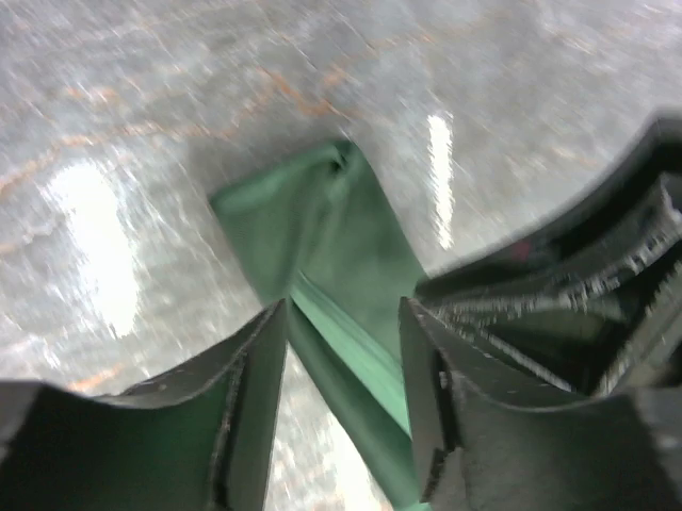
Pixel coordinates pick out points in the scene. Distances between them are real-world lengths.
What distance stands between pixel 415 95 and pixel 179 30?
122 mm

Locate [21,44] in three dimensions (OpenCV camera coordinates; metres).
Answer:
(-0.130, -0.085, 0.165)

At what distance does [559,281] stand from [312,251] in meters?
0.13

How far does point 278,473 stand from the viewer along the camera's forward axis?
10.38 inches

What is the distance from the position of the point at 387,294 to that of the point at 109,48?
0.18m

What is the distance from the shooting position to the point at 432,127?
240 mm

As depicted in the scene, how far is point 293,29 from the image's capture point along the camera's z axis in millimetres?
200

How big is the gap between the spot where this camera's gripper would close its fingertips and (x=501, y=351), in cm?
6.6

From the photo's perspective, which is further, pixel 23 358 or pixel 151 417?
pixel 23 358

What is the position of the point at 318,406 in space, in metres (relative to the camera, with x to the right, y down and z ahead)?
(-0.018, 0.093, 0.261)

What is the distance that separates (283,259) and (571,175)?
0.21 meters

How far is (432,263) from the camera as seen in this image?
0.27m

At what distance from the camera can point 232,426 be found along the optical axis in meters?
0.08

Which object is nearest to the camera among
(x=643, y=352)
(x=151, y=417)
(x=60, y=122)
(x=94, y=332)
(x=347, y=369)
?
(x=151, y=417)

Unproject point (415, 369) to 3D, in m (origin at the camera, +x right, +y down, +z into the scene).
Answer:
(0.019, 0.032, 0.118)

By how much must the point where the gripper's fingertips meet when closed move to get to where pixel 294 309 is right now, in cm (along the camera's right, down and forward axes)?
(-2.8, 1.0, 8.4)

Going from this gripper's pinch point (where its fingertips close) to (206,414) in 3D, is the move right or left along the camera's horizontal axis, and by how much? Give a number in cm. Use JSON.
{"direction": "left", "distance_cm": 2.1}

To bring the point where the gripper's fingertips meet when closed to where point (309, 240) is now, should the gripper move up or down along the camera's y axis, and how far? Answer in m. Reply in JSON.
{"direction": "up", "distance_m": 0.028}

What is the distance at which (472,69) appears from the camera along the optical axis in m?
0.24

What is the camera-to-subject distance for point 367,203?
0.771ft

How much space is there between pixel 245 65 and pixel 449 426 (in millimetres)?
183

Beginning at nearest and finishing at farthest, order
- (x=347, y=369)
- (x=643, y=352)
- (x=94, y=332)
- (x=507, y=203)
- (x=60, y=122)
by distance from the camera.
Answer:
(x=643, y=352)
(x=60, y=122)
(x=94, y=332)
(x=347, y=369)
(x=507, y=203)

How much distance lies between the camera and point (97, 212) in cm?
19.0

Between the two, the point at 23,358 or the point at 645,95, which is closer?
the point at 23,358

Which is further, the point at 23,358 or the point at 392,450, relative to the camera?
the point at 392,450

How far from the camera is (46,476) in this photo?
1.44 inches

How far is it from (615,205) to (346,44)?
14.6 cm
